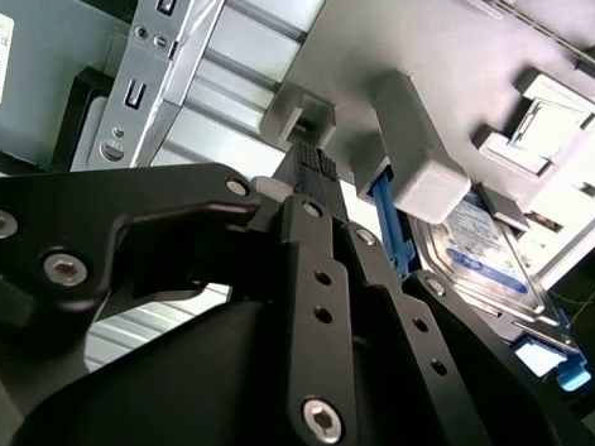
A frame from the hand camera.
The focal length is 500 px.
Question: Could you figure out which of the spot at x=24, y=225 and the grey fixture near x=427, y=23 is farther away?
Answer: I'd go with the grey fixture near x=427, y=23.

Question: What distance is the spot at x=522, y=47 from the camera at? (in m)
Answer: About 0.332 m from the camera.

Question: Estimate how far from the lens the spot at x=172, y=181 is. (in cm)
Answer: It's 10.4 cm away.

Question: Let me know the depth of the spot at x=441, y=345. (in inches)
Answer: It's 3.7 in away.

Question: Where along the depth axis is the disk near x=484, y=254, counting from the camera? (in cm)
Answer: Roughly 31.1 cm.

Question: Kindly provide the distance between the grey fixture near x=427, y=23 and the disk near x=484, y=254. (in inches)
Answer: ~6.0 in

